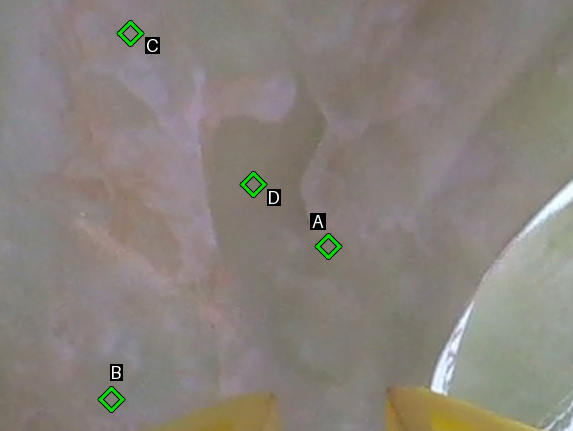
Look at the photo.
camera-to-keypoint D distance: 16.8cm
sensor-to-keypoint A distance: 16.9cm
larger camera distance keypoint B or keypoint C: Keypoint B
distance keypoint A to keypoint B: 9.0cm
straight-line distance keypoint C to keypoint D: 4.5cm
